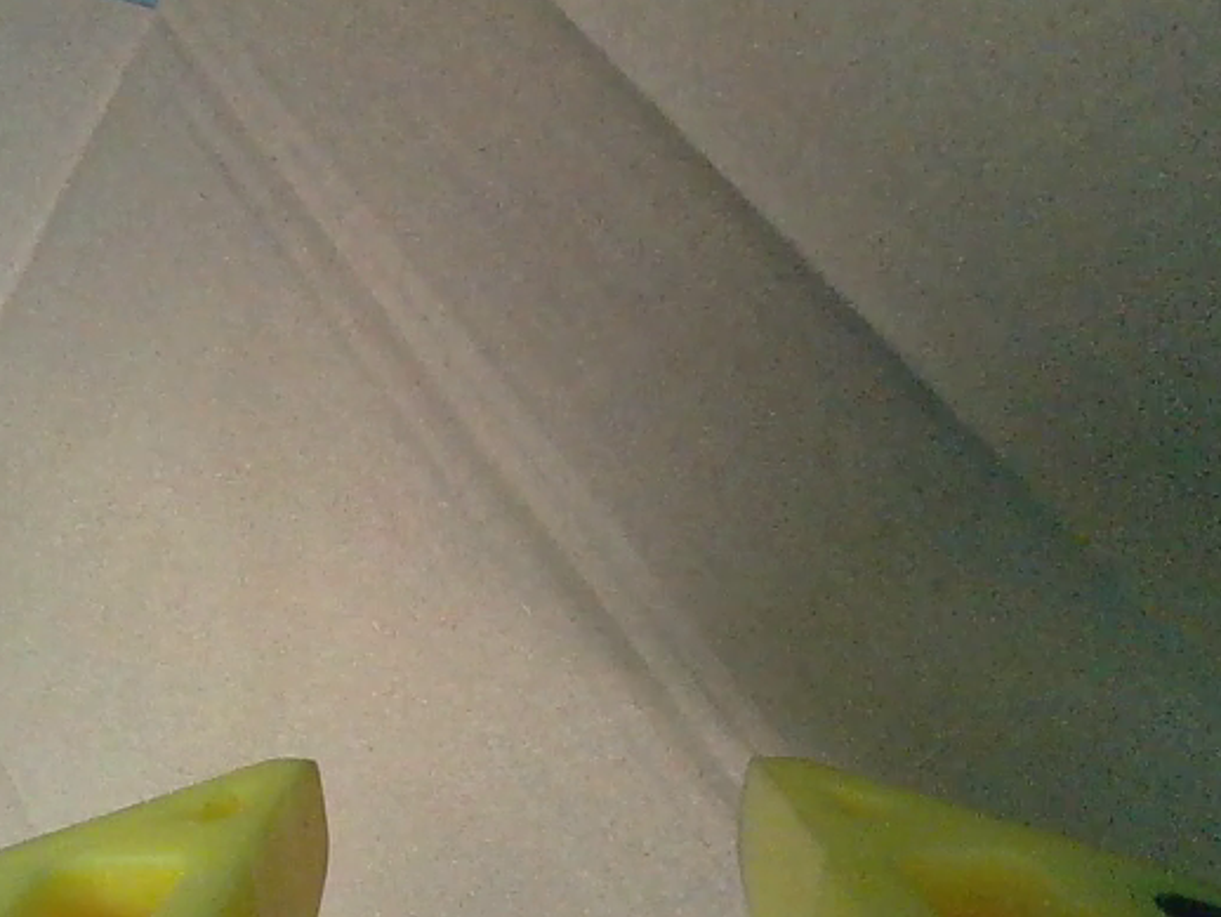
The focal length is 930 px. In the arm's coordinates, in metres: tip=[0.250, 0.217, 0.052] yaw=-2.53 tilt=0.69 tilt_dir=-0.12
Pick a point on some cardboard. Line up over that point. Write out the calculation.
Cardboard: pixel (467, 479)
Where the gripper would land: (684, 709)
Offset right in the picture ≈ -0.036 m
Offset up in the picture ≈ 0.031 m
Picture right, in the arm's axes = (cos(yaw), sin(yaw)) = (cos(-2.53), sin(-2.53)) = (-0.819, -0.574)
Picture up, in the arm's axes = (-sin(yaw), cos(yaw)) = (0.574, -0.819)
Move = offset right × picture right + offset up × picture up = -0.036 × (-0.819, -0.574) + 0.031 × (0.574, -0.819) = (0.047, -0.005) m
Target = tip + move = (0.250, 0.217) + (0.047, -0.005) = (0.297, 0.212) m
Distance to move = √(0.047² + (-0.005)²) = 0.047 m
Already lined up (within 0.02 m)? 0.047 ≥ 0.02, so no
